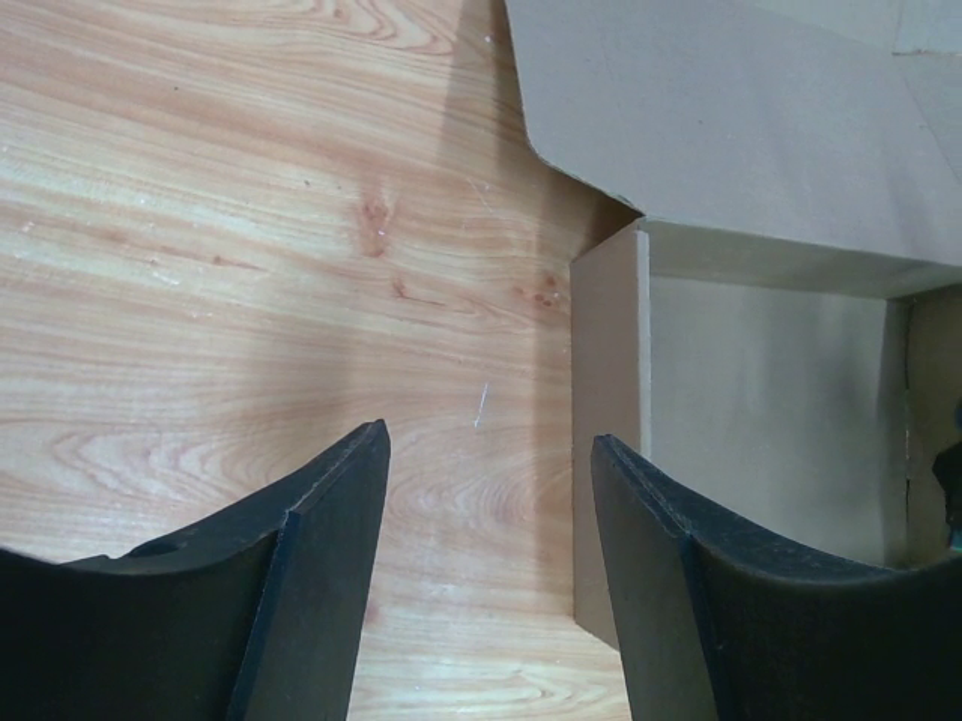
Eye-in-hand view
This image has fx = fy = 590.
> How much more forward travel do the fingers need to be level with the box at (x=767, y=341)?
Moving straight along its axis, the tool tip reaches the level of the box at (x=767, y=341) after 15.9 centimetres.
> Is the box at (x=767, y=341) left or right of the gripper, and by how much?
Measured left/right from the fingertips, the box at (x=767, y=341) sits 16.4 centimetres right.
